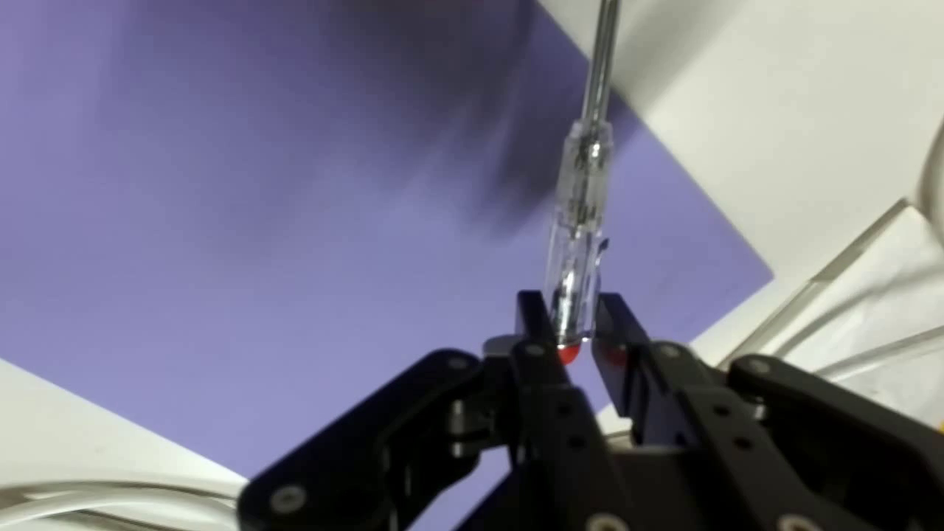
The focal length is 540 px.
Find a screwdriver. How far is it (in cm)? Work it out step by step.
Pixel: (586, 176)
Edge pixels: (558, 177), (608, 184)
Span in the image = √((608 − 558)² + (184 − 177)²) = 50 px
Actual span ≈ 1.4 cm
Distance from the camera = focal length × actual span / span in the image = 540 × 1.4 / 50 = 15.1 cm
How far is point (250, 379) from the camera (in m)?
0.255
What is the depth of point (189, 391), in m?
0.255
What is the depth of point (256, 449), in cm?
27.7
